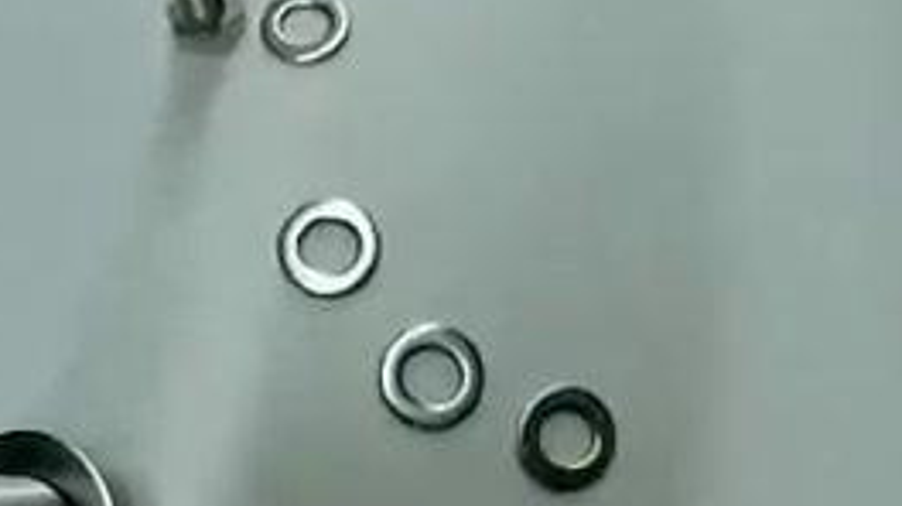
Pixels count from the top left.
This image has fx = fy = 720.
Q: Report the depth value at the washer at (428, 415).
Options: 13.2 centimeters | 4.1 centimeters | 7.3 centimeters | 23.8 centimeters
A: 13.2 centimeters
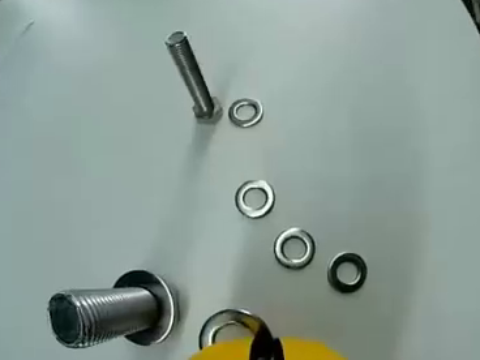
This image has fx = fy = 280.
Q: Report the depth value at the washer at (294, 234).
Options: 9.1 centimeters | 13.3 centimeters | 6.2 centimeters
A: 13.3 centimeters
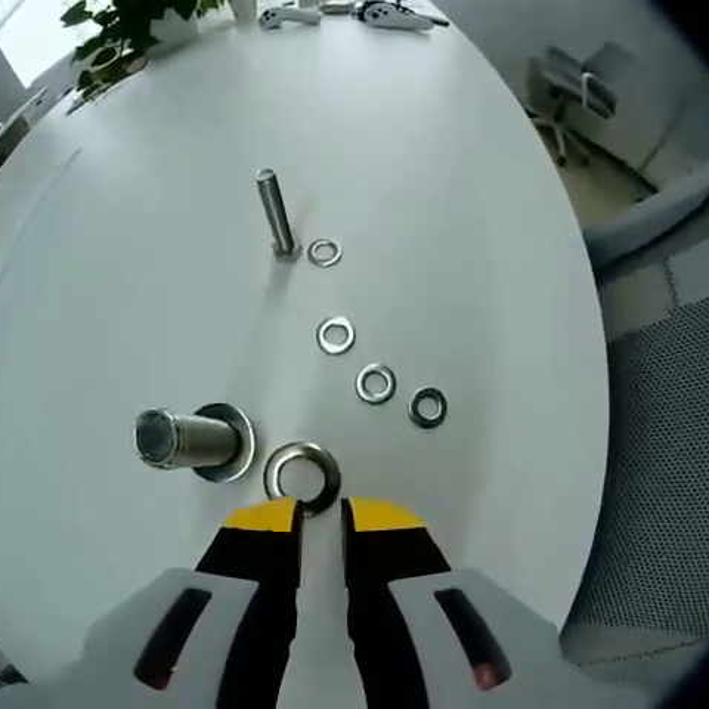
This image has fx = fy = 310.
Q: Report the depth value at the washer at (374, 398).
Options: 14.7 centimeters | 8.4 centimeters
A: 14.7 centimeters
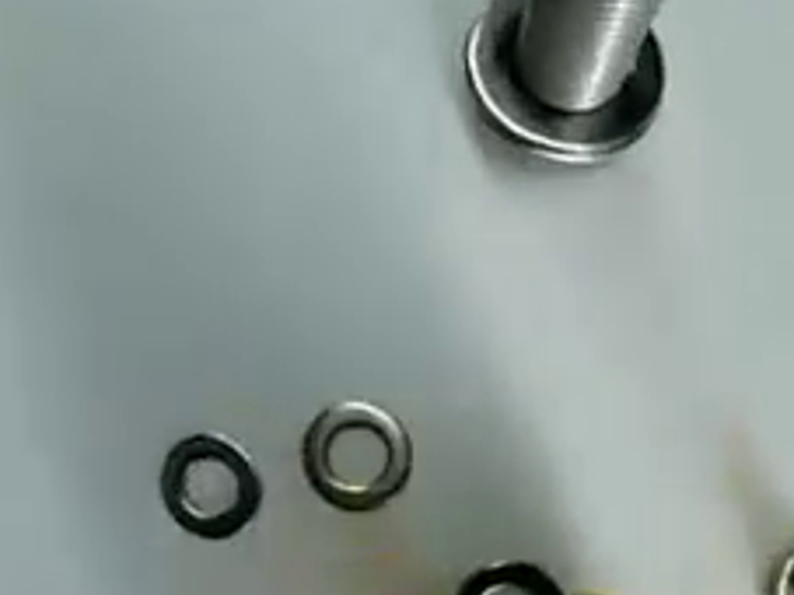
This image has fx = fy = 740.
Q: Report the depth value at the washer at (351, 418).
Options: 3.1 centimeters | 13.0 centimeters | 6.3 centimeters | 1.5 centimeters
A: 13.0 centimeters
